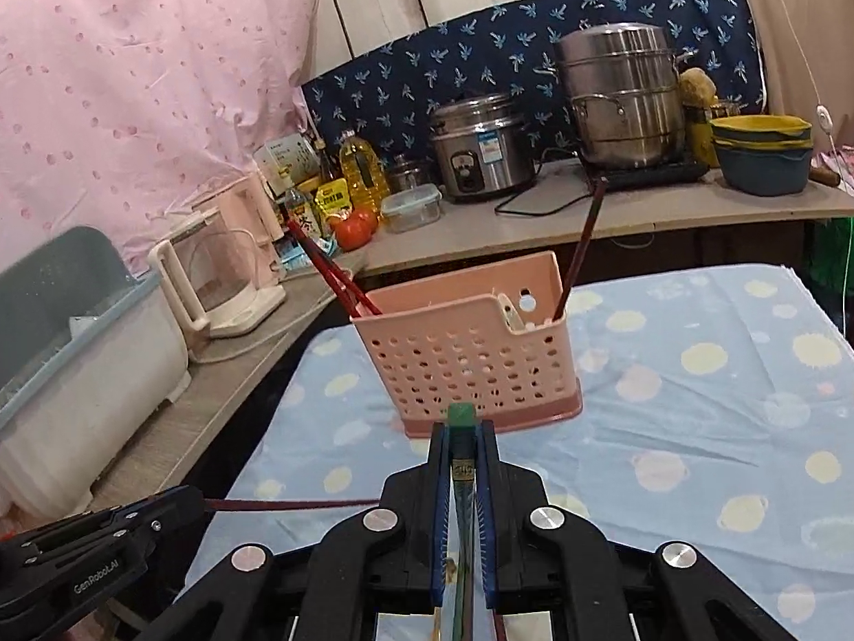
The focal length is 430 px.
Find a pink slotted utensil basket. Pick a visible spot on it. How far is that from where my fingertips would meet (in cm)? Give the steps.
Where the fingertips would meet: pixel (467, 449), depth ≈ 12.9 cm
Pink slotted utensil basket: pixel (440, 342), depth ≈ 36.7 cm
Ahead = object depth - fingertip depth = 36.7 - 12.9 = 23.8 cm
Right of the fingertips ≈ -2.2 cm
Down from the fingertips ≈ -2.7 cm
Distance = sqrt(ahead^2 + right^2 + down^2) = sqrt(23.8^2 + (-2.2)^2 + (-2.7)^2) = 24.1 cm
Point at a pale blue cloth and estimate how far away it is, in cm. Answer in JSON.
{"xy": [730, 426], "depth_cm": 31.7}
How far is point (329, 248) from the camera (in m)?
1.003
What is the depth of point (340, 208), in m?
1.125
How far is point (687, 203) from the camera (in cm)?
72.3
